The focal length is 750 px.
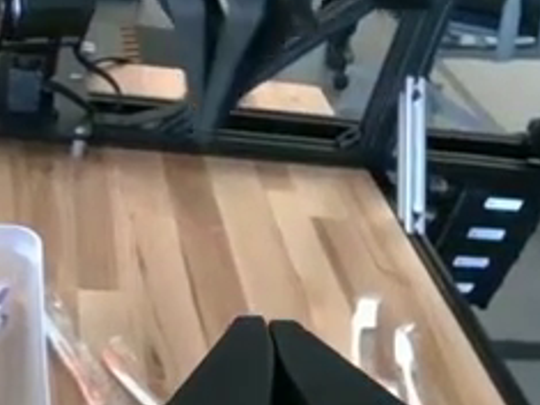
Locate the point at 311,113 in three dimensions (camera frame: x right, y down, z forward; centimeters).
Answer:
(4.3, -9.7, 83.4)

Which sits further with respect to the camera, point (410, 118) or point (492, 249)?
point (492, 249)

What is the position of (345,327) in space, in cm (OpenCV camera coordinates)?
(5.8, 9.9, 59.1)

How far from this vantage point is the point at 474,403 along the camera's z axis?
561mm

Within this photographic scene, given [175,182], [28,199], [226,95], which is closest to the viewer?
[226,95]

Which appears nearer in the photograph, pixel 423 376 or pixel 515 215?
pixel 423 376

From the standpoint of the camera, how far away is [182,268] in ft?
1.96

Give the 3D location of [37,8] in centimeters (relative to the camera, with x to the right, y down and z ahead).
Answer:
(-19.5, -16.2, 61.1)

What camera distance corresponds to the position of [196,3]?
34.0cm

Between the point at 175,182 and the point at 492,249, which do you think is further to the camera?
the point at 492,249

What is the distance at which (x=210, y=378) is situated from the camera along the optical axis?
0.272 feet

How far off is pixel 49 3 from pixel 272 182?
10.53 inches

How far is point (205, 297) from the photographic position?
57.5 cm

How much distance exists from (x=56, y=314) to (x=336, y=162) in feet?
1.23

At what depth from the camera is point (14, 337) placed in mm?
468

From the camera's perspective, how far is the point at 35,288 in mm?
463

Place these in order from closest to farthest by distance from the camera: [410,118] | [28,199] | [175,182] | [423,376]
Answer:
1. [423,376]
2. [28,199]
3. [175,182]
4. [410,118]

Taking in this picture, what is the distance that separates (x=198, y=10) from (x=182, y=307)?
278 millimetres

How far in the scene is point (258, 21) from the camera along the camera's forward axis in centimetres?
33.6

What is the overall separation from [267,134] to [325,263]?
18.3 centimetres

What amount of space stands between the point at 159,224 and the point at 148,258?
4.9 cm

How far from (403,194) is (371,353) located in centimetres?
21.5

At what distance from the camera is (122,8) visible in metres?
0.37
